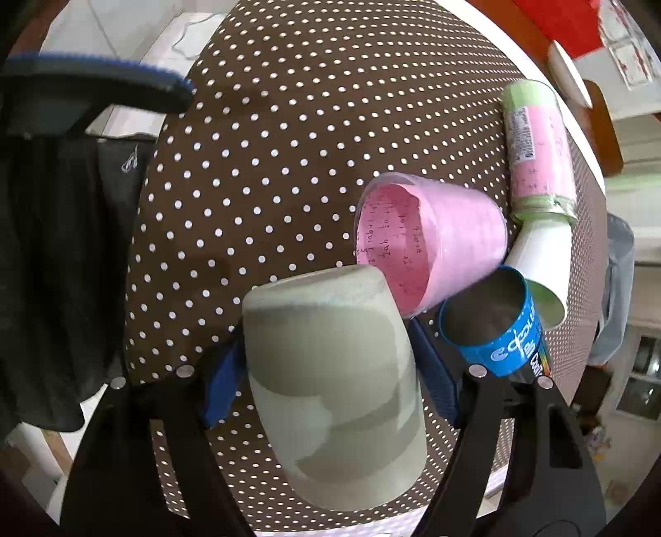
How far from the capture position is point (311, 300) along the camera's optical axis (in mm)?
82

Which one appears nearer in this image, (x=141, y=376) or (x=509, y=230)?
(x=141, y=376)

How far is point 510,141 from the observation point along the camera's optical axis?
0.567 feet

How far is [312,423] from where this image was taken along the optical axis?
7.2cm

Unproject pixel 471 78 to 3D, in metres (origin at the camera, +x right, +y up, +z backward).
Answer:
(0.136, 0.172, -0.173)

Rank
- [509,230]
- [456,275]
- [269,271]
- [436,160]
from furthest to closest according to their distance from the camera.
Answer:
[509,230], [436,160], [269,271], [456,275]

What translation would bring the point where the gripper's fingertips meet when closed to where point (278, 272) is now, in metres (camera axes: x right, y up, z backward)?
(-0.028, 0.028, -0.001)

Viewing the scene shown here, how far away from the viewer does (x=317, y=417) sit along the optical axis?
73mm

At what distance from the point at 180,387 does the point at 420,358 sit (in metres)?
0.088

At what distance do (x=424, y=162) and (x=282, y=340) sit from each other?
0.458 ft

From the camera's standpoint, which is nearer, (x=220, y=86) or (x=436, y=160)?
(x=220, y=86)

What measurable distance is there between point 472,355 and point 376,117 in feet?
0.517

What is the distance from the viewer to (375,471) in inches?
2.79

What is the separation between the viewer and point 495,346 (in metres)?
0.117

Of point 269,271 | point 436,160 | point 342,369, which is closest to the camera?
point 342,369

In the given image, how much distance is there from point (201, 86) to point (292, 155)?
73mm

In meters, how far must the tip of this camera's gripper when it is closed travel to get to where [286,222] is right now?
0.059

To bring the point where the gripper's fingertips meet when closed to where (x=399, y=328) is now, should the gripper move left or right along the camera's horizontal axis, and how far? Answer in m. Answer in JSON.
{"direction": "right", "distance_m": 0.024}

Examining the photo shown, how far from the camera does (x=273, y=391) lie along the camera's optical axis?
78 mm

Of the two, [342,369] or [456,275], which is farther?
[456,275]

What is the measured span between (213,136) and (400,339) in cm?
13.0

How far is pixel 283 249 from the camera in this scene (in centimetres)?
13.0

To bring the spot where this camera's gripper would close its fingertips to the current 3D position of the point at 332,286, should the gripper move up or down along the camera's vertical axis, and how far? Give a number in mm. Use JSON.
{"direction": "up", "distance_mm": 27}

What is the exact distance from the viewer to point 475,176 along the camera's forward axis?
0.168 meters

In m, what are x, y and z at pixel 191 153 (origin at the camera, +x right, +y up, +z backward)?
(-0.073, 0.054, -0.112)

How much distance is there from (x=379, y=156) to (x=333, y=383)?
0.125m

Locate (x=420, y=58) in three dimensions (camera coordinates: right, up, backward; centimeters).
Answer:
(7.5, 16.3, -15.4)
